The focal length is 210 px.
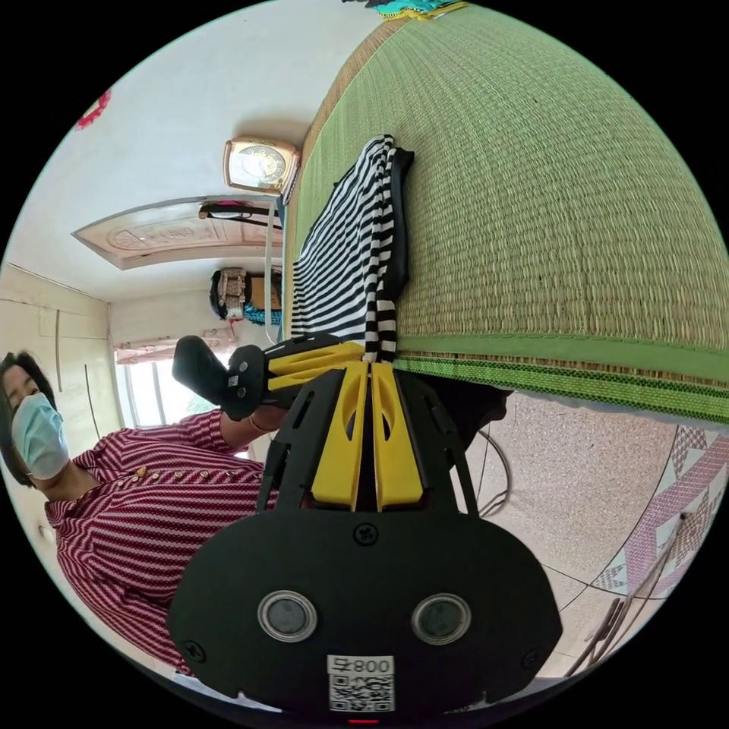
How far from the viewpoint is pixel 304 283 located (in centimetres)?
50.1

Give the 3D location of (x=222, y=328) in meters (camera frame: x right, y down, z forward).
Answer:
(-1.768, -0.543, 2.278)

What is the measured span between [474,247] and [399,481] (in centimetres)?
13.8

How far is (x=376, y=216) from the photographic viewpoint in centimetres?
17.4

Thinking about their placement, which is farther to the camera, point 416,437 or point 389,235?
point 389,235

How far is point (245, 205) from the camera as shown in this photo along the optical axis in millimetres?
876

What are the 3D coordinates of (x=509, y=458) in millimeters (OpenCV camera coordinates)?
(452, 267, 537)

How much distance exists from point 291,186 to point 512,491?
1436 millimetres

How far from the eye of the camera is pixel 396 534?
0.146 ft

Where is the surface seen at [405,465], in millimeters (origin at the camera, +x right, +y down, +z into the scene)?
(14, 32, 68)

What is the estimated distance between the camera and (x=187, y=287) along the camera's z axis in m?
1.92

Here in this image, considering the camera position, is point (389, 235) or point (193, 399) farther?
point (193, 399)

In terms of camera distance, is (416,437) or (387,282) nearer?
(416,437)

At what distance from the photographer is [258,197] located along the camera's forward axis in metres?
0.84

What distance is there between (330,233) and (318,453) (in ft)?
1.25

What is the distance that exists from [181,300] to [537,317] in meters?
3.15

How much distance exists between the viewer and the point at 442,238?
133 mm

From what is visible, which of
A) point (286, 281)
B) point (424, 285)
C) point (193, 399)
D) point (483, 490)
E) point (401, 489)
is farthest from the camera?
point (193, 399)

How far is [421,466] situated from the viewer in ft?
0.22

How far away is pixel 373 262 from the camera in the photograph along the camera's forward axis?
0.18 meters

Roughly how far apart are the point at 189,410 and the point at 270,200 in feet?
9.23

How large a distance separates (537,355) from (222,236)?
6.503ft

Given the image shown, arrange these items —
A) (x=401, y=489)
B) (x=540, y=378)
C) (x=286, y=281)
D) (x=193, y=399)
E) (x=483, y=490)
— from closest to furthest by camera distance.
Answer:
(x=401, y=489) < (x=540, y=378) < (x=483, y=490) < (x=286, y=281) < (x=193, y=399)
